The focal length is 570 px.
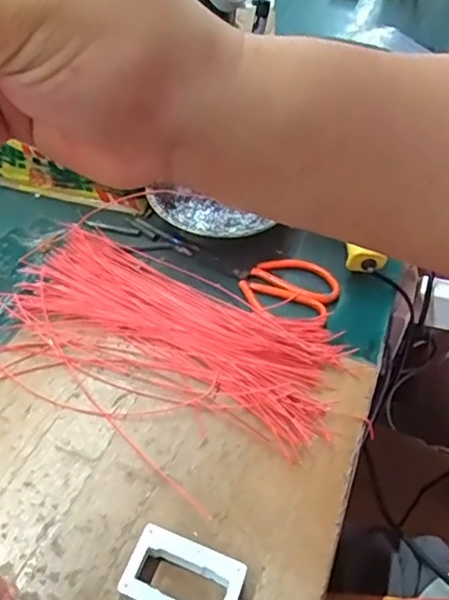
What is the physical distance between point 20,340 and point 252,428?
0.183 m

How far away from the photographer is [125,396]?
394 mm

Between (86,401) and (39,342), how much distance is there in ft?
0.205

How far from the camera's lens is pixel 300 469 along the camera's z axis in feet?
1.211

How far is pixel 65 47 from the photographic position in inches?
5.84

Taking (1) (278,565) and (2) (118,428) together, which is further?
(2) (118,428)

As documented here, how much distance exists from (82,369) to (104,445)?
63mm

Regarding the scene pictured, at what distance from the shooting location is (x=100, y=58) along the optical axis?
15.1cm

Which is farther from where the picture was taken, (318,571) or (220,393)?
(220,393)

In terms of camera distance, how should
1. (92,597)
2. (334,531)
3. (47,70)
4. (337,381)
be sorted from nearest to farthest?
(47,70)
(92,597)
(334,531)
(337,381)

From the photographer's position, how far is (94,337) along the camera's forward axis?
1.389 feet

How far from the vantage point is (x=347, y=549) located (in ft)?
1.475

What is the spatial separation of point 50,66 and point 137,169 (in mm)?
50

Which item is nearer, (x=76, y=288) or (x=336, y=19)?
(x=76, y=288)

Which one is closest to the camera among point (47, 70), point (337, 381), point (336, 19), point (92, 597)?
point (47, 70)

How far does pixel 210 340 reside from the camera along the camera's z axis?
0.431m

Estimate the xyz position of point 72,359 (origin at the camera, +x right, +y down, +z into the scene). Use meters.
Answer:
(-0.111, 0.043, 0.408)

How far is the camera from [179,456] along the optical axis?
1.209 ft

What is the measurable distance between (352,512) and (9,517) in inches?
11.86

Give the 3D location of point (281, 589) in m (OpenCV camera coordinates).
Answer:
(0.031, 0.160, 0.315)

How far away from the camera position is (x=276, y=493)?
357 millimetres

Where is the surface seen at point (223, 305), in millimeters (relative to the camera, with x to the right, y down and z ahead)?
(-1, 4, 456)

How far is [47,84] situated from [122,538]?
10.39 inches
